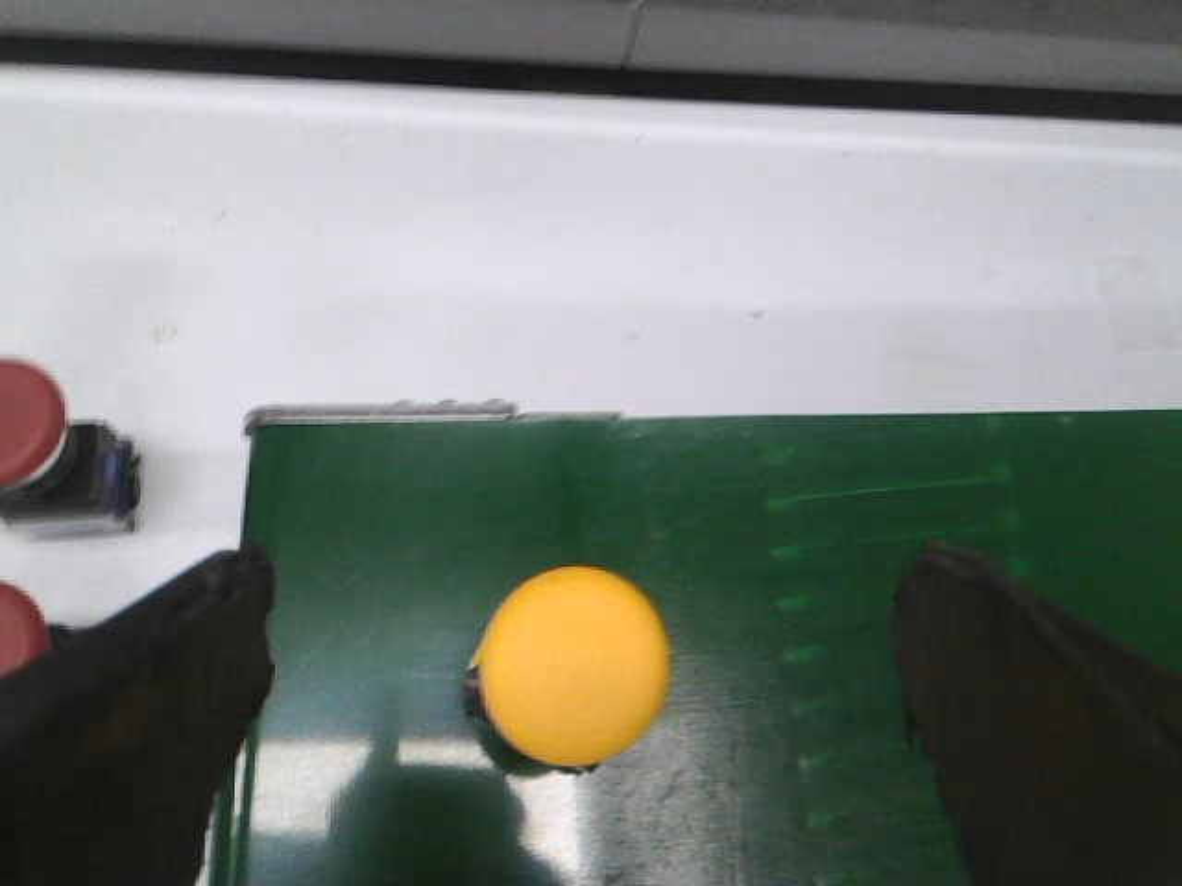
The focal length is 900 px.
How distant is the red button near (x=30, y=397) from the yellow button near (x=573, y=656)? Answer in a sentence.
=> The estimated distance from the red button near (x=30, y=397) to the yellow button near (x=573, y=656) is 168 mm.
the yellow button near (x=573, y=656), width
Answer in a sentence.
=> The yellow button near (x=573, y=656) is roughly 44 mm across.
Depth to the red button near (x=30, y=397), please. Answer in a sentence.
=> Measured from the camera, the red button near (x=30, y=397) is 250 mm away.
